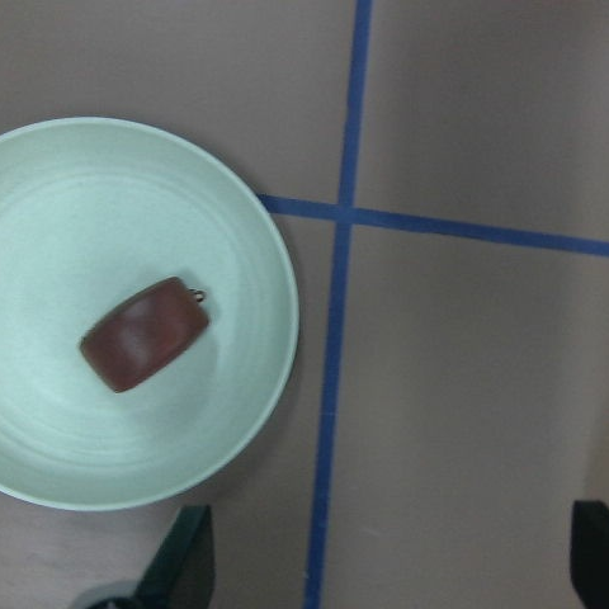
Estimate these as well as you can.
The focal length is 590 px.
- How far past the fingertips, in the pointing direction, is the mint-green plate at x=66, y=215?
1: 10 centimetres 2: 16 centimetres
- 2: 16 centimetres
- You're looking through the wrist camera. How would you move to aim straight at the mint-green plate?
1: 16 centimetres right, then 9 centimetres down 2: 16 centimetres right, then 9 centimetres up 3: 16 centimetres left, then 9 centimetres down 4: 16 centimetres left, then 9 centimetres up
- 4: 16 centimetres left, then 9 centimetres up
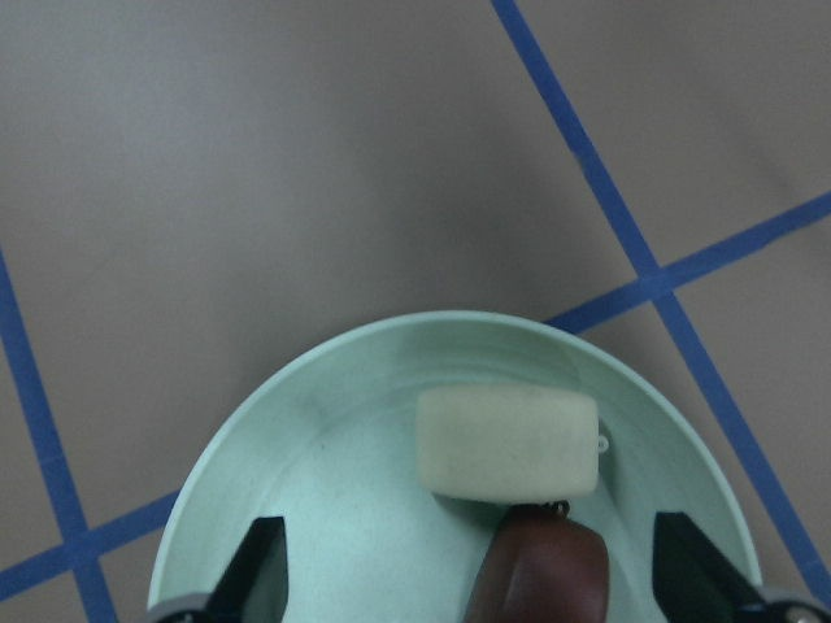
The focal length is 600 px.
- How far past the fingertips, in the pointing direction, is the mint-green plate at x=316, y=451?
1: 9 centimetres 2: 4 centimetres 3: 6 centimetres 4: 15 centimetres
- 3: 6 centimetres
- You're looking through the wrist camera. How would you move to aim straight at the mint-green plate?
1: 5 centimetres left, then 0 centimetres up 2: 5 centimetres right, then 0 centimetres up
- 1: 5 centimetres left, then 0 centimetres up
